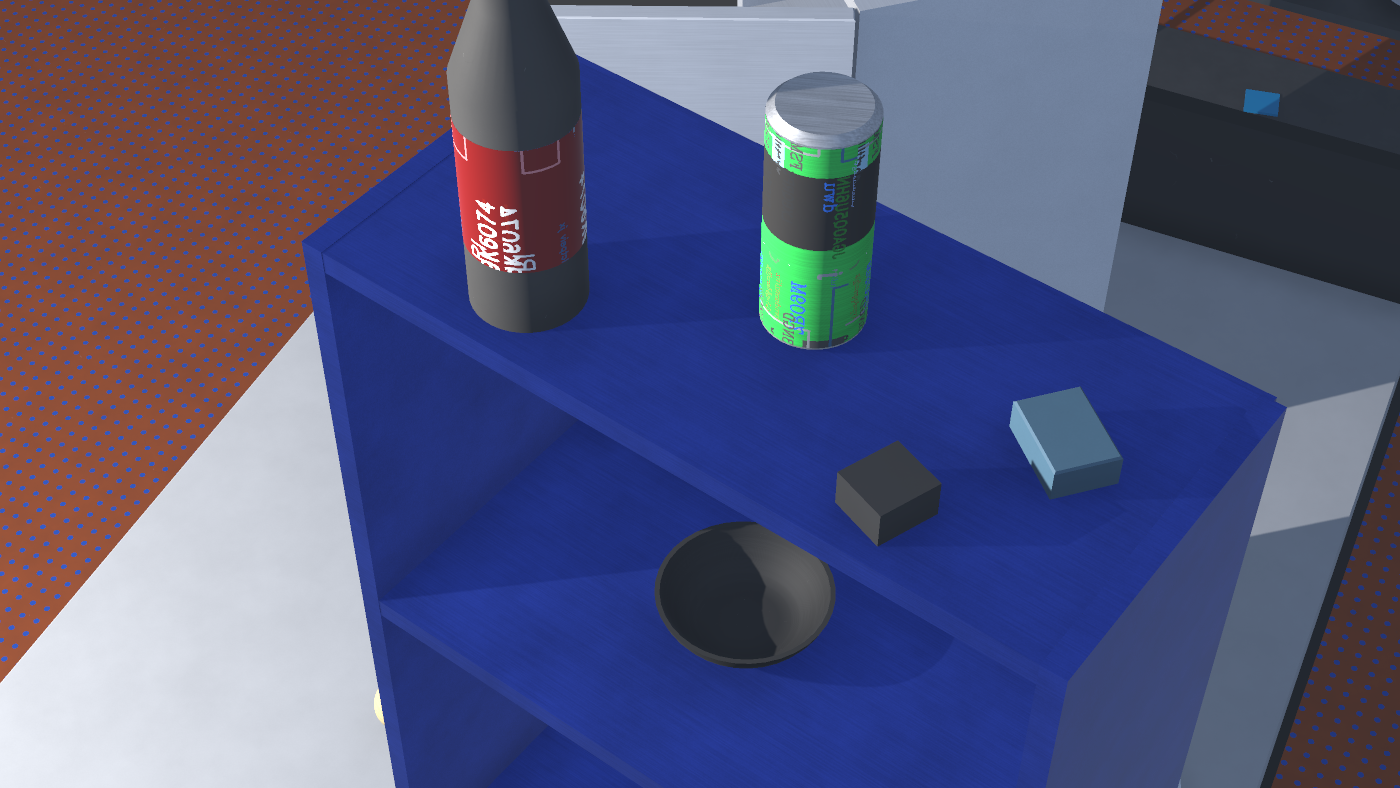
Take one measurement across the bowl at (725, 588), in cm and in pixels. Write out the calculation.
Real span ≈ 10.0 cm
Endpoints: (668, 555), (814, 639)
Span in pixels = √((814 − 668)² + (639 − 555)²) = 168 px
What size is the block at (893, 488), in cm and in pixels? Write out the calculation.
Real span ≈ 4.1 cm
Endpoints: (847, 514), (927, 471)
Span in pixels = √((927 − 847)² + (514 − 471)²) = 91 px
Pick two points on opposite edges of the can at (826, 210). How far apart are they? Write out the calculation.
Real span ≈ 5.2 cm
Endpoints: (762, 209), (875, 212)
Span in pixels = √((875 − 762)² + (212 − 209)²) = 113 px
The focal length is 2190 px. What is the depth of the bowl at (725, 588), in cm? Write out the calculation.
Distance from the camera = focal length × real span ÷ span in pixels = 2190 × 10.0 ÷ 168 = 130.4 cm
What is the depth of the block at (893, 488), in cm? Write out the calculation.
Distance from the camera = focal length × real span ÷ span in pixels = 2190 × 4.1 ÷ 91 = 98.7 cm
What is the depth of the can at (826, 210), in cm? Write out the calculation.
Distance from the camera = focal length × real span ÷ span in pixels = 2190 × 5.2 ÷ 113 = 100.8 cm
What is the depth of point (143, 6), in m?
3.54
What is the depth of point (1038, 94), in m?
1.50
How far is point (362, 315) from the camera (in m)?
1.16
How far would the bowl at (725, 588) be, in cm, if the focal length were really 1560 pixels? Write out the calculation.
Distance from the camera = focal length × real span ÷ span in pixels = 1560 × 10.0 ÷ 168 = 92.9 cm
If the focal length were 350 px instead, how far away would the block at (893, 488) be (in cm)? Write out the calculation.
Distance from the camera = focal length × real span ÷ span in pixels = 350 × 4.1 ÷ 91 = 15.8 cm
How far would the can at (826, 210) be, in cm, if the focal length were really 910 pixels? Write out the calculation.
Distance from the camera = focal length × real span ÷ span in pixels = 910 × 5.2 ÷ 113 = 41.9 cm
